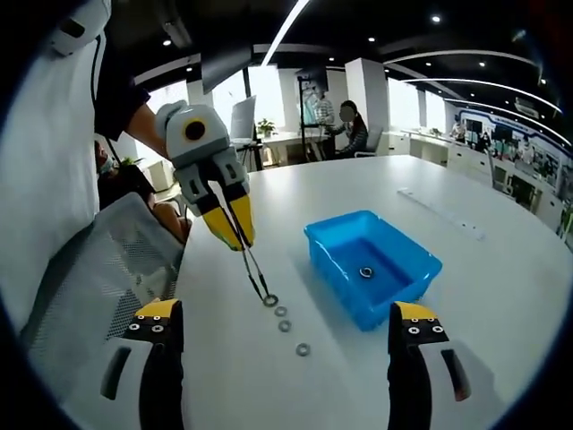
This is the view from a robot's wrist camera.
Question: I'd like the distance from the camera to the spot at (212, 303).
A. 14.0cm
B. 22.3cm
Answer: B

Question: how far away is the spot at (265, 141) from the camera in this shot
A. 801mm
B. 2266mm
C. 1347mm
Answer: B

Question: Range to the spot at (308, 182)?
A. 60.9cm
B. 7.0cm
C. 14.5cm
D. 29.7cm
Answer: A

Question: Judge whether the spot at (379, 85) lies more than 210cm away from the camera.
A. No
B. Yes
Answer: B

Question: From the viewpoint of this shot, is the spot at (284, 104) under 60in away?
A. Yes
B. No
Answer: B

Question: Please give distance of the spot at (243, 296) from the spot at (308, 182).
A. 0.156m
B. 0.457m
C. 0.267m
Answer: B

